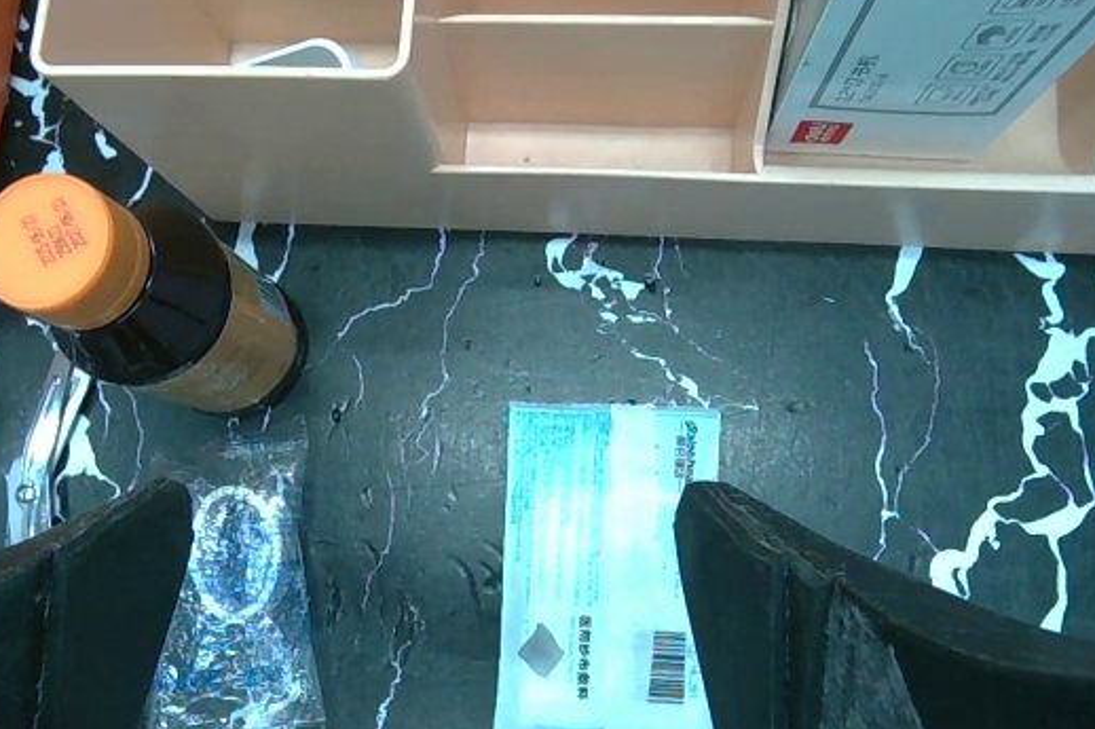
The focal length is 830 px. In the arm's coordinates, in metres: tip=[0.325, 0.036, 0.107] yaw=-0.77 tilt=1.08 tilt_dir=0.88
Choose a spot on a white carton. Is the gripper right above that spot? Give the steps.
White carton: at (952, 1)
Spot straight below the gripper: (490, 521)
Error right in the image ≈ 0.096 m
Error up in the image ≈ 0.088 m
Image right, in the arm's axes = (cos(yaw), sin(yaw)) = (cos(-0.77), sin(-0.77)) = (0.718, -0.696)
Image up, in the arm's axes = (-sin(yaw), cos(yaw)) = (0.696, 0.718)
Move = error right * image right + error up * image up = 0.096 * (0.718, -0.696) + 0.088 * (0.696, 0.718) = (0.130, -0.004) m
Goal = tip + move = (0.325, 0.036) + (0.130, -0.004) = (0.455, 0.032) m
Length of the move = sqrt(0.130^2 + (-0.004)^2) = 0.130 m
Lined up (within 0.02 m)? 0.130 >= 0.02, so no
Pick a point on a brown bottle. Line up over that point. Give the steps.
Brown bottle: at (149, 303)
Spot straight below the gripper: (490, 521)
Error right in the image ≈ -0.064 m
Error up in the image ≈ 0.043 m
Image right, in the arm's axes = (cos(yaw), sin(yaw)) = (cos(-0.77), sin(-0.77)) = (0.718, -0.696)
Image up, in the arm's axes = (-sin(yaw), cos(yaw)) = (0.696, 0.718)
Move = error right * image right + error up * image up = -0.064 * (0.718, -0.696) + 0.043 * (0.696, 0.718) = (-0.016, 0.075) m
Goal = tip + move = (0.325, 0.036) + (-0.016, 0.075) = (0.309, 0.111) m
Length of the move = sqrt((-0.016)^2 + 0.075^2) = 0.077 m
Lined up before moving (within 0.02 m)? 0.077 >= 0.02, so no
